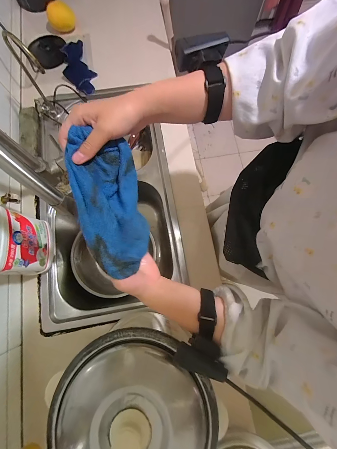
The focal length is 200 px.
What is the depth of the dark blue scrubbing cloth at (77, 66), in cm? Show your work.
Endpoints: (66, 43), (89, 94)
Real size: about 19.7 cm
Size in pixels = sqrt((89 - 66)^2 + (94 - 43)^2) = 56 px
Depth = focal length * real size / size in pixels = 200 * 19.7 / 56 = 70.4 cm
